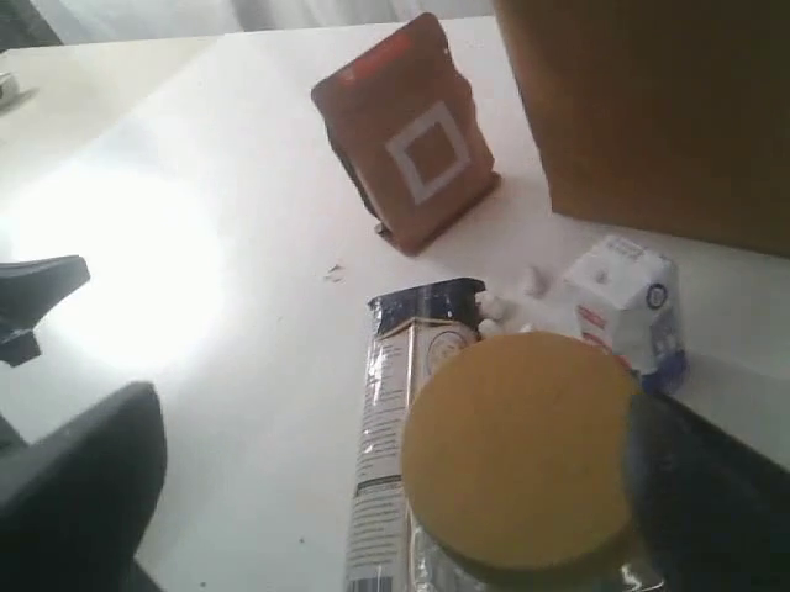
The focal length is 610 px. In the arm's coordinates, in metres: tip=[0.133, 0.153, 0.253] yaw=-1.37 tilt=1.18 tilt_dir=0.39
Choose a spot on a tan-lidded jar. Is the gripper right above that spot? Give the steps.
Tan-lidded jar: pixel (519, 458)
Going straight down, the gripper lands at: (519, 587)
Offset right in the image ≈ 0.006 m
Offset up in the image ≈ 0.041 m
Image right, in the arm's axes = (cos(yaw), sin(yaw)) = (cos(-1.37), sin(-1.37)) = (0.199, -0.980)
Image up, in the arm's axes = (-sin(yaw), cos(yaw)) = (0.980, 0.199)
Move = offset right × image right + offset up × image up = 0.006 × (0.199, -0.980) + 0.041 × (0.980, 0.199) = (0.041, 0.002) m
New position = tip + move = (0.133, 0.153) + (0.041, 0.002) = (0.174, 0.155) m
Distance to move = √(0.041² + 0.002²) = 0.041 m
Lined up (within 0.02 m)? 0.041 ≥ 0.02, so no
